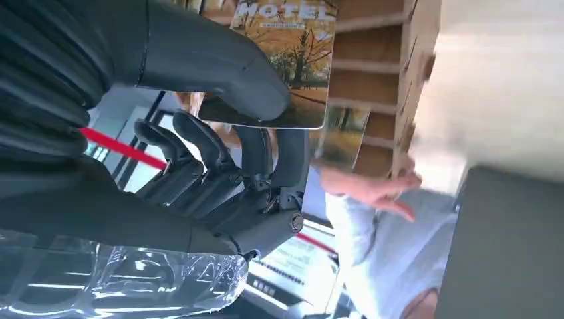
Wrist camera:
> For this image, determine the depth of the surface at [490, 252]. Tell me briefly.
34.1 centimeters or so.
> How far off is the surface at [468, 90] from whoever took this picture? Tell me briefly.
About 28.7 centimeters from the camera.
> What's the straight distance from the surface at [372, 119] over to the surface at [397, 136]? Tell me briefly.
They're about 2.2 centimeters apart.
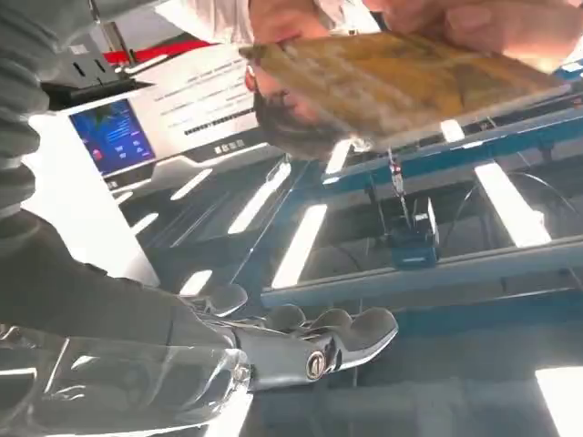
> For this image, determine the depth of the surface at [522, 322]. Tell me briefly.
212.8 centimeters or so.
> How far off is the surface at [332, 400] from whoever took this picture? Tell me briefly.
About 226.8 centimeters from the camera.
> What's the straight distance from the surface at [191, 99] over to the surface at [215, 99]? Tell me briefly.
They're about 42.1 centimeters apart.
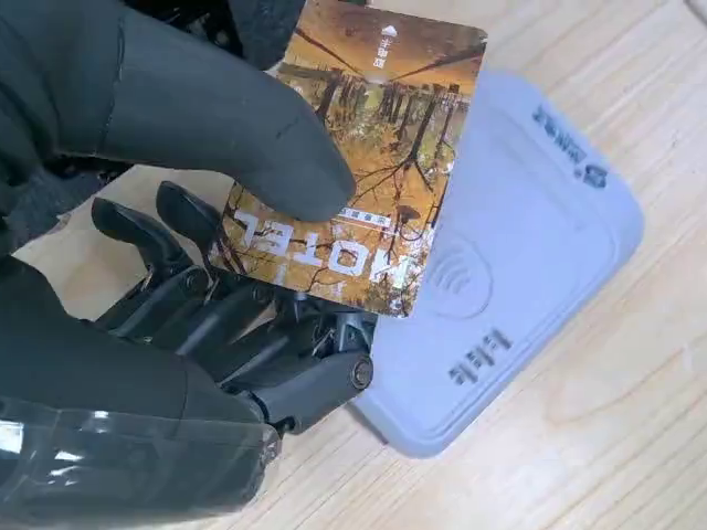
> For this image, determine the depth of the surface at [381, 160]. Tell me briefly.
12.6 centimeters or so.
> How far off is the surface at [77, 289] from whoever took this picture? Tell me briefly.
About 17.9 centimeters from the camera.
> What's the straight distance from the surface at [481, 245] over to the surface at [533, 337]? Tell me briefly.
They're about 4.0 centimeters apart.
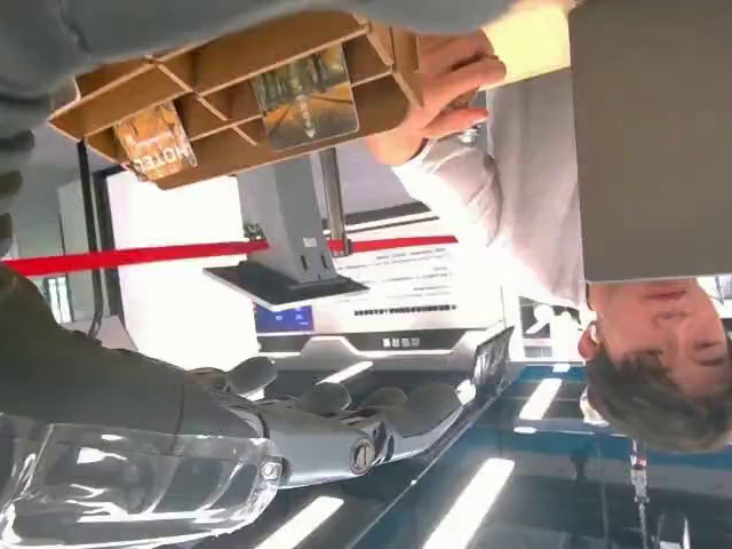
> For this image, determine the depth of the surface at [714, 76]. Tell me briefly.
38.7 centimeters or so.
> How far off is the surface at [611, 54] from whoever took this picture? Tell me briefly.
About 42.7 centimeters from the camera.
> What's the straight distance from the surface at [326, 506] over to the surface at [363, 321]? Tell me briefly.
They're about 459.8 centimeters apart.
